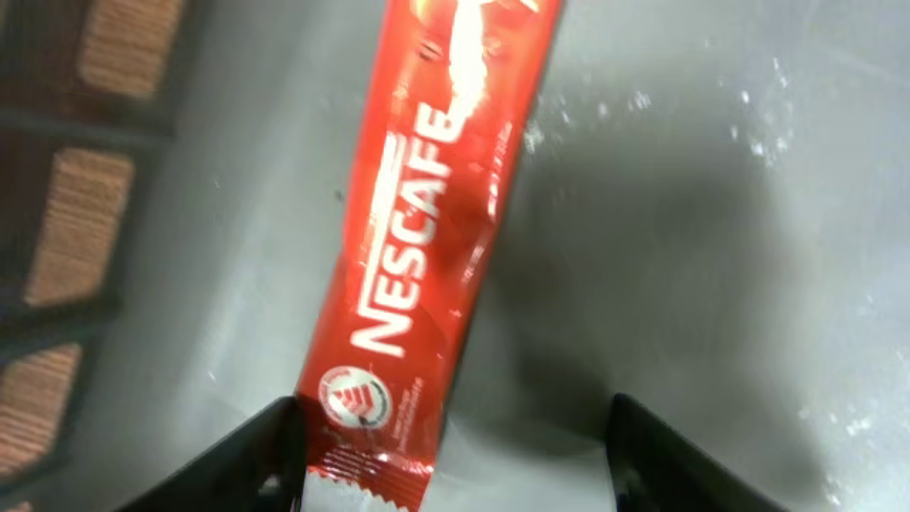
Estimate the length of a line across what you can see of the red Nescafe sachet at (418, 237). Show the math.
Actual size: about 2.7 cm
Edges: (345, 217), (486, 256)
Apparent size = sqrt((486 - 345)^2 + (256 - 217)^2) = 146 px
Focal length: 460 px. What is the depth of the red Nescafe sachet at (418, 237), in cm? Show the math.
Distance from the camera = focal length * actual size / apparent size = 460 * 2.7 / 146 = 8.5 cm
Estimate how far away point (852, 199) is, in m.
0.09
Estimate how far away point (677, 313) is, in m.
0.09
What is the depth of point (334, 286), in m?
0.09
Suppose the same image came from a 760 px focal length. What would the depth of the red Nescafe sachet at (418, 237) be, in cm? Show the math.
Distance from the camera = focal length * actual size / apparent size = 760 * 2.7 / 146 = 14.1 cm
